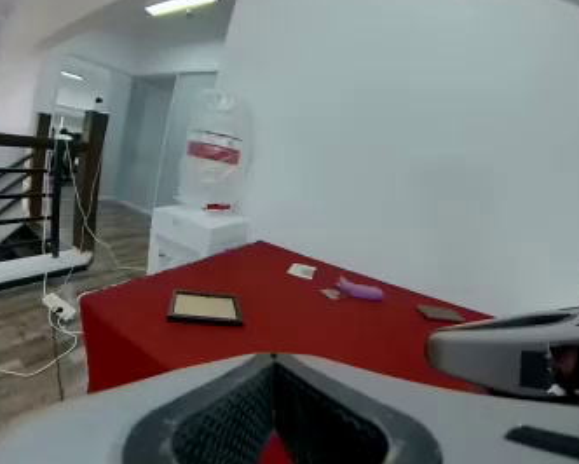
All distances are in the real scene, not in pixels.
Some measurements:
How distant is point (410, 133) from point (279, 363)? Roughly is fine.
Roughly 102 cm in a straight line.

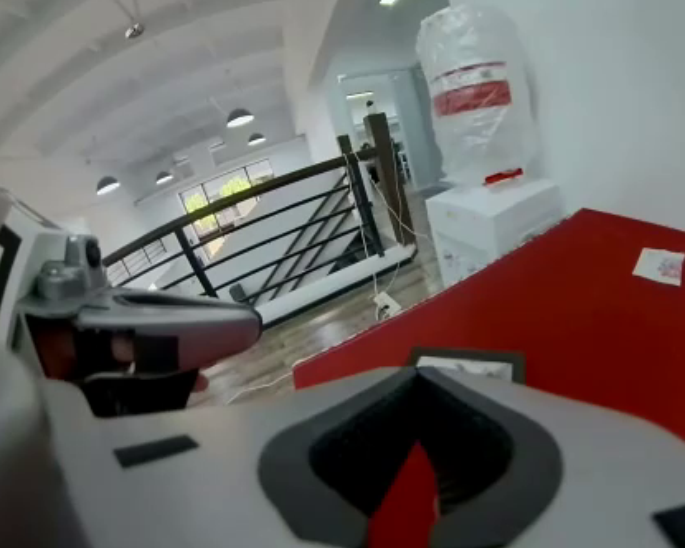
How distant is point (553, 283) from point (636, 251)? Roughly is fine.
Roughly 21 cm in a straight line.

